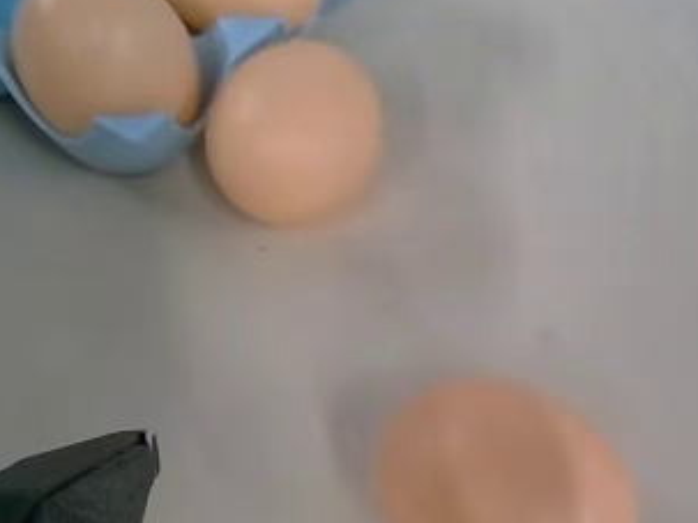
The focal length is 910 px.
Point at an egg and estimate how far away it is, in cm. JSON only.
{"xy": [102, 49], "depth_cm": 20.1}
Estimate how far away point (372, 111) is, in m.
0.22
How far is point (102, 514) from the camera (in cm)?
8.6
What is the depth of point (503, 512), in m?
0.17
